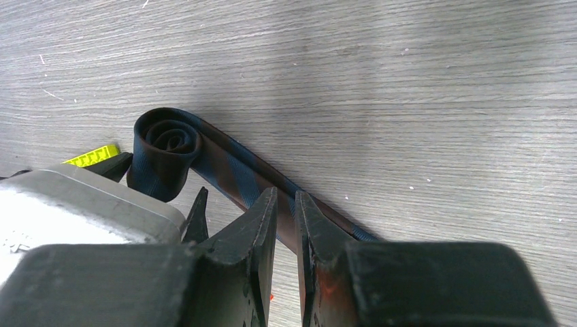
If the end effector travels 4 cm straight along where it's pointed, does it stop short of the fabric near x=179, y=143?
yep
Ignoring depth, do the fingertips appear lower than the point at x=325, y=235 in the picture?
nope
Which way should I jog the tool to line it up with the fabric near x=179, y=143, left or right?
left
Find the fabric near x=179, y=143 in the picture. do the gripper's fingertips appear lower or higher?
lower
